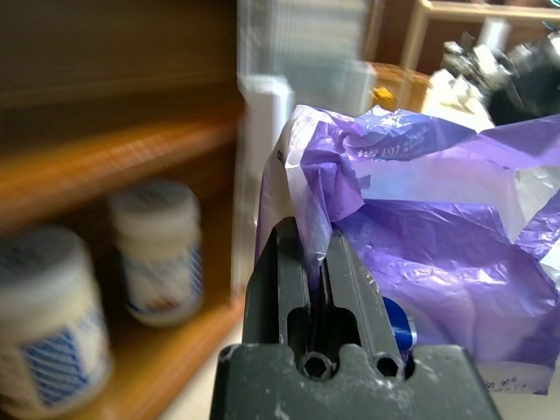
Camera-to-wrap @ (411, 227) range in m? Leave out the unit. Answer: 0.120
Camera-to-spot at (266, 59) range in m? Leave out the unit. Answer: 0.307
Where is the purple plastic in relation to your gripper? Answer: The purple plastic is pinched between the jaws of your gripper.
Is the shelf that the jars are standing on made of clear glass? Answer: No, it looks like brown wood.
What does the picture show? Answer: Your black gripper is holding a crinkly purple plastic wrapper beside a wooden shelf with white jars on it.
